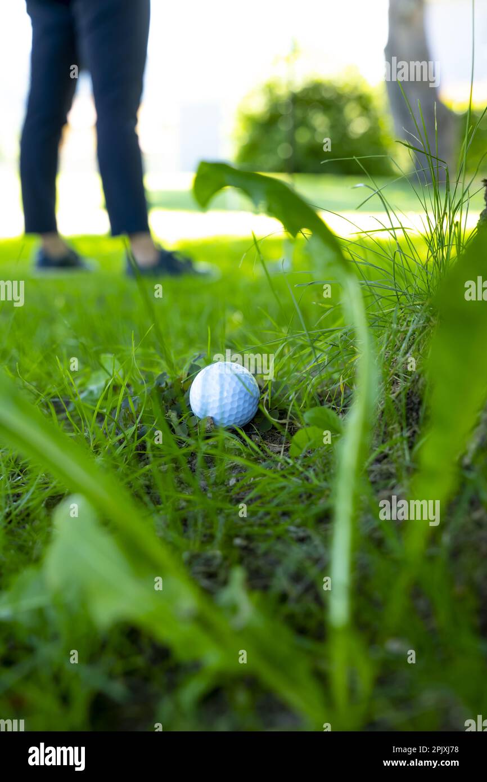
does the golf ball near column 224, row 394 sit closer to the lens than the point at column 232, row 637 does
Yes or no? No.
distance from camera to the point at column 389, row 396? About 52.3cm.
Say the depth of the point at column 420, row 670. About 42.5cm.
What's the depth of the point at column 28, row 638 in this frame? About 44.8cm.
